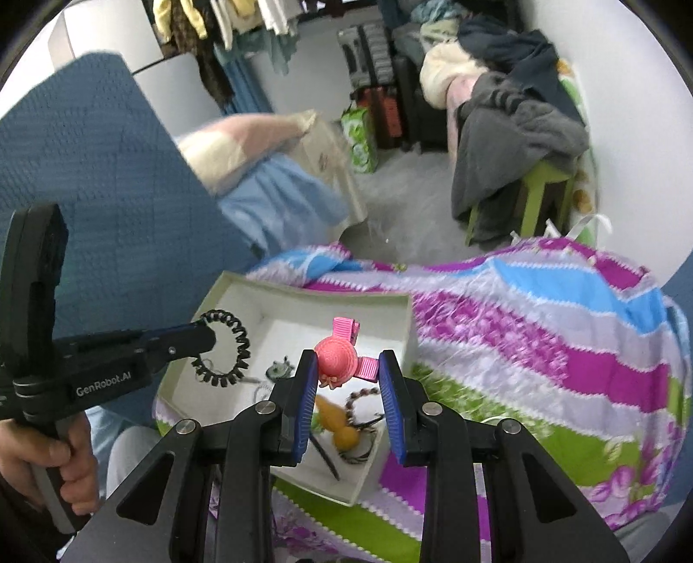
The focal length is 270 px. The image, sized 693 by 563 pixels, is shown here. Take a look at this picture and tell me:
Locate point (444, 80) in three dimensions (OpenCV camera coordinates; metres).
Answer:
(0.398, -0.831, 0.760)

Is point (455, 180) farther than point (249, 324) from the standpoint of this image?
Yes

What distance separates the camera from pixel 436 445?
63mm

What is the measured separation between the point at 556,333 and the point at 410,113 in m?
1.40

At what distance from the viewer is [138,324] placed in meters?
0.27

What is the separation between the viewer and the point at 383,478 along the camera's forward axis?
0.23 meters

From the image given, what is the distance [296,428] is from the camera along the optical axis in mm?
74

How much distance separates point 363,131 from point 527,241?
1101mm

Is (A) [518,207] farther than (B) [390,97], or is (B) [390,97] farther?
(B) [390,97]

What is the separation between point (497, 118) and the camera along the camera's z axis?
48.6 centimetres

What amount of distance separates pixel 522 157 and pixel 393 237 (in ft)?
2.09

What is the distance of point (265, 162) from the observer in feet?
1.59

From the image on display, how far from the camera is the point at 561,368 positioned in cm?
23.4

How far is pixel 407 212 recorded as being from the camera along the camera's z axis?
1121mm

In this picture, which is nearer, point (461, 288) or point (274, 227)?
point (461, 288)

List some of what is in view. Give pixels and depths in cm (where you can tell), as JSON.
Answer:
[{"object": "pink hat-shaped hair clip", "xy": [340, 355], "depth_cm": 12.4}, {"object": "braided band", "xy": [360, 401]}]

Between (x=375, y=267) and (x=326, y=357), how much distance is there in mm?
402

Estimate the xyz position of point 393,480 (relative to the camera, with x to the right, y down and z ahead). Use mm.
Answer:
(50, 197, 220)
